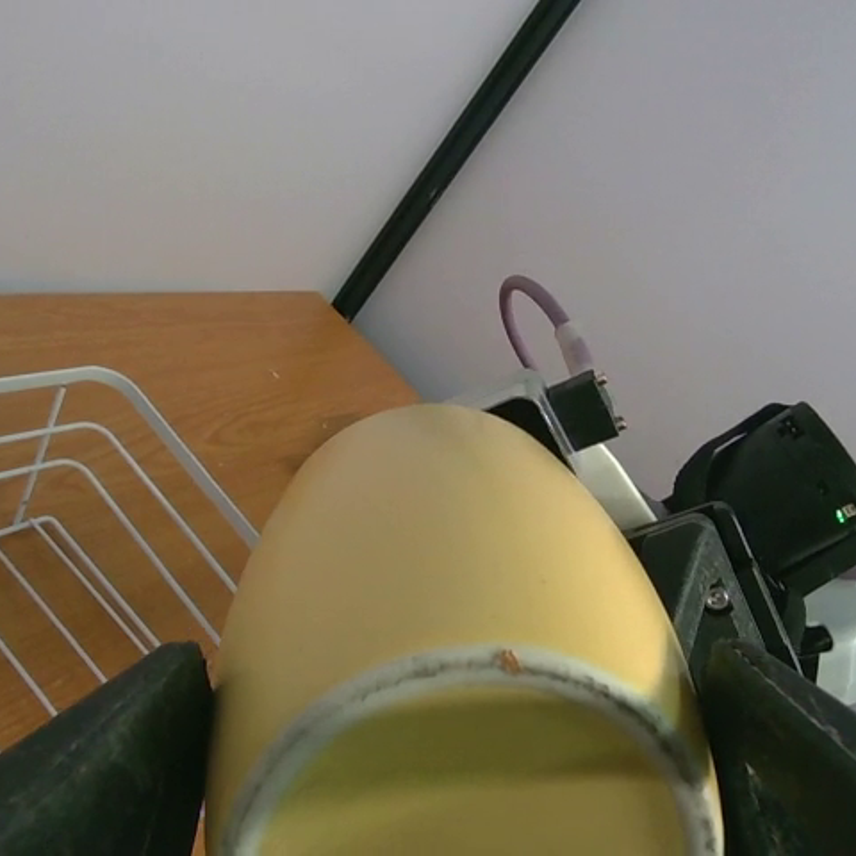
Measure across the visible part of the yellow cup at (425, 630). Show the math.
True size ≈ 5.9 cm
Edge pixels: (225, 630), (671, 630)
Size in the image = 671 - 225 = 446 px
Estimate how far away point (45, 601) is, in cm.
40.8
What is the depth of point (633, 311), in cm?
82.3
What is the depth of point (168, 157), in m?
0.595
